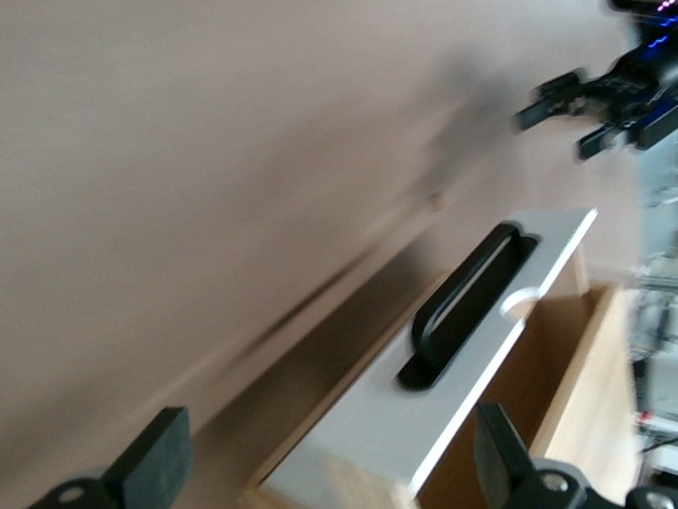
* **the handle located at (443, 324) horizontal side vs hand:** right
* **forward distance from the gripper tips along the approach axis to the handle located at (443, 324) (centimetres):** 18
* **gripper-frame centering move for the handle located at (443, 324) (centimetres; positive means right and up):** 7, -2
